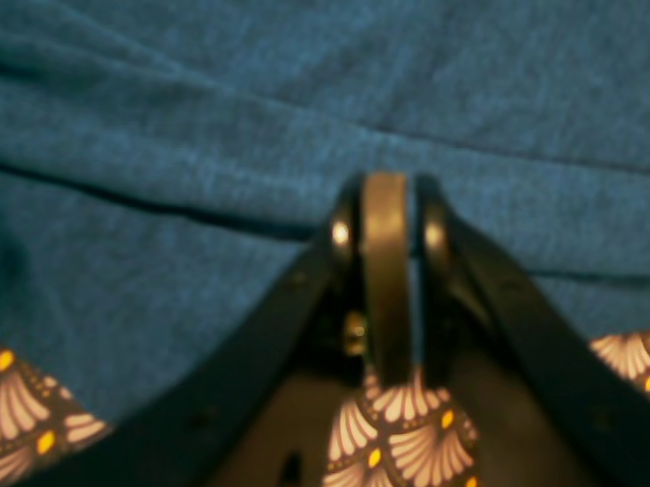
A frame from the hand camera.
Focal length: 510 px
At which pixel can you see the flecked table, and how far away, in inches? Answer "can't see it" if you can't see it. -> can't see it
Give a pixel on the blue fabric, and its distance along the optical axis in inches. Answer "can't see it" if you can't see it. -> x=462, y=31, 6.7 inches
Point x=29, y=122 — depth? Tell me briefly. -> In camera coordinates, point x=29, y=122 has a depth of 6.1 inches.
